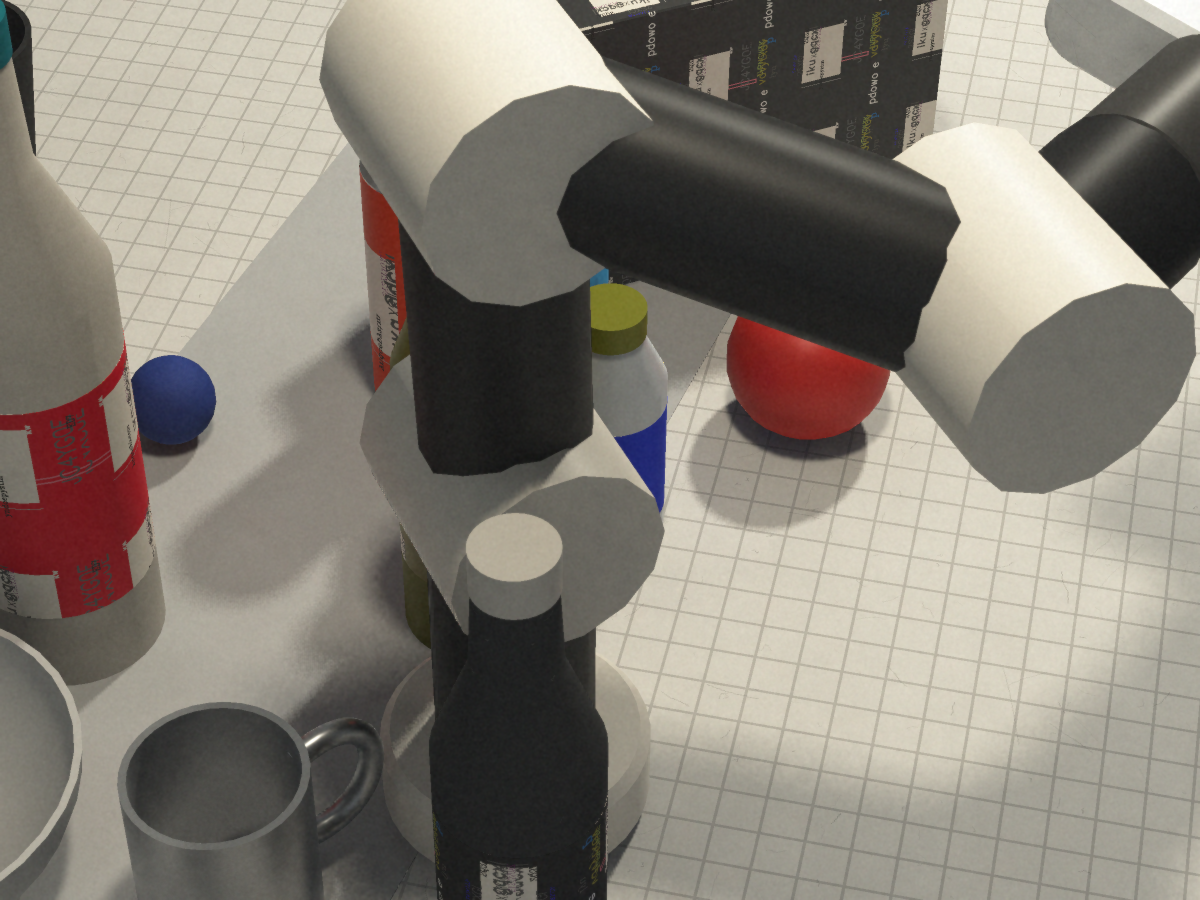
distance from camera to the mug at (x=233, y=796) (cm)? A rough figure will do. Spell it out.
One hundred one centimetres
Is the ball at (x=172, y=399) or the bottle at (x=518, y=736) the nearer one?
The bottle
Depth estimate for the spot at (x=444, y=846), please. In cm, please. A rough figure will do. Spell it out.
Ninety centimetres
Is the spot at (x=157, y=634) further back in the scene than the spot at (x=868, y=253)?
Yes
Give me the depth of the spot at (x=563, y=32). In cm, please. A rough figure will do. Spell it out.
Eighty-one centimetres
Estimate how far from the lens the spot at (x=53, y=73) is. In cm, please. A rough figure will do. Spell it out.
One hundred forty-one centimetres
Distance of the spot at (x=1020, y=813) from the lens (cm)? A rough figure will do. Spell it out.
One hundred four centimetres
